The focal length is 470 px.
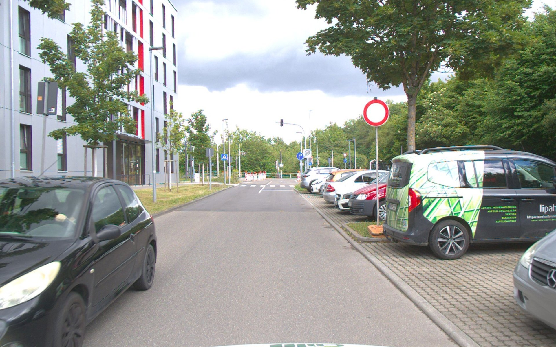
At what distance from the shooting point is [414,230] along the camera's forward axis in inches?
312

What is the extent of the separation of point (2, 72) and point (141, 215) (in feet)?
66.6

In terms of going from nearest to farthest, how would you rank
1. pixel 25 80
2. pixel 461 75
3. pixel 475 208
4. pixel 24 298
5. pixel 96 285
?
1. pixel 24 298
2. pixel 96 285
3. pixel 475 208
4. pixel 461 75
5. pixel 25 80

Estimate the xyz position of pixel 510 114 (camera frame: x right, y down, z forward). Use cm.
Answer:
(972, -228, 1994)

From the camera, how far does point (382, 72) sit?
12223 millimetres

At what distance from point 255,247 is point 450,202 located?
3.96 metres

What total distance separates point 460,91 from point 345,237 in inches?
811

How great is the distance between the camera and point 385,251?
29.2ft

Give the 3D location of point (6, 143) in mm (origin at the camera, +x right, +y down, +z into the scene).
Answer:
(-12968, -1233, 21966)

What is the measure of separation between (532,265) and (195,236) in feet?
26.3

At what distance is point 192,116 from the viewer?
4042 centimetres

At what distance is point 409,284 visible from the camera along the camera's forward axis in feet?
21.0

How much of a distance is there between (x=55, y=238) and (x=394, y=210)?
613 centimetres

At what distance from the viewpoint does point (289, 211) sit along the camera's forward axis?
1811 cm

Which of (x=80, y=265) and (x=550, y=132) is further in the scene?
(x=550, y=132)

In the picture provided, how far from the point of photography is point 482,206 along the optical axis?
793 centimetres

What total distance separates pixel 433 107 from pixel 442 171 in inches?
875

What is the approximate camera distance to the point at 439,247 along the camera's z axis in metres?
7.87

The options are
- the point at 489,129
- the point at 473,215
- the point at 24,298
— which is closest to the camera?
the point at 24,298

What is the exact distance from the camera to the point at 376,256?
8.45m

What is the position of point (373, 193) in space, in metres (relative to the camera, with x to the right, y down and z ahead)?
(2.60, 0.63, 13.35)

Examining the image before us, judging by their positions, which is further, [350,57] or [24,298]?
[350,57]

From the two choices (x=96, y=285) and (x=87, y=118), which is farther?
(x=87, y=118)
